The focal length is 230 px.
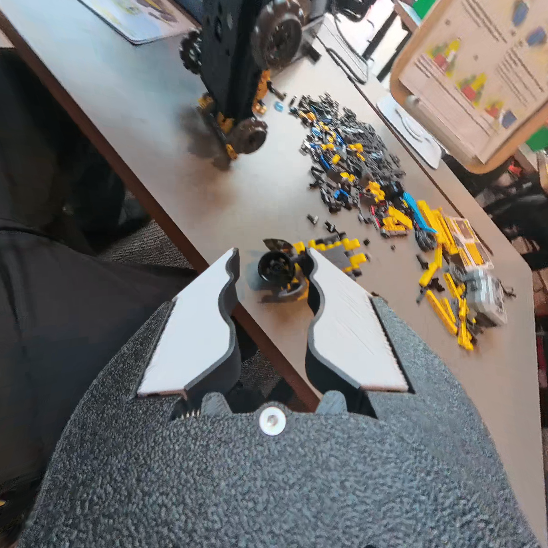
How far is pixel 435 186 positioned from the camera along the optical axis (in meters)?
0.559

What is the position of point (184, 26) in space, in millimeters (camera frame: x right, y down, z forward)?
(-126, -347, 323)

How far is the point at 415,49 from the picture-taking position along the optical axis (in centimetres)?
43.0

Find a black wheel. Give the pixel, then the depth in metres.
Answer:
(275, 268), 0.203 metres

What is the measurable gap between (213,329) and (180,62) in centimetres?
37.1

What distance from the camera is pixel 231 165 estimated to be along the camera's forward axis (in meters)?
0.267

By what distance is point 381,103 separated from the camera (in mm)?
577

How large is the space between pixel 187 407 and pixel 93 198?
708 mm

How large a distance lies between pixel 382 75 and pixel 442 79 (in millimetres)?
1698

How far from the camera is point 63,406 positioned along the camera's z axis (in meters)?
0.201

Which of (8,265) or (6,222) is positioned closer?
(8,265)

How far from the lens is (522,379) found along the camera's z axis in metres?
0.390

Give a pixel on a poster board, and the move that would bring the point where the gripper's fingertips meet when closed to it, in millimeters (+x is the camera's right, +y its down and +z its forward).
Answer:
[474,74], offset (390, -373, 293)

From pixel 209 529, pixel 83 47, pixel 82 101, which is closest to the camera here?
pixel 209 529

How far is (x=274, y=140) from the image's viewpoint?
32.4 cm

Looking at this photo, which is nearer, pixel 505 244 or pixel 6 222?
pixel 6 222

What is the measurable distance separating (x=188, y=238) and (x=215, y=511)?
0.197 m

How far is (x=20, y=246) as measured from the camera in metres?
0.234

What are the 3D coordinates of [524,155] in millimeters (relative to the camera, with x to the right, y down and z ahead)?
(1377, -651, 1263)
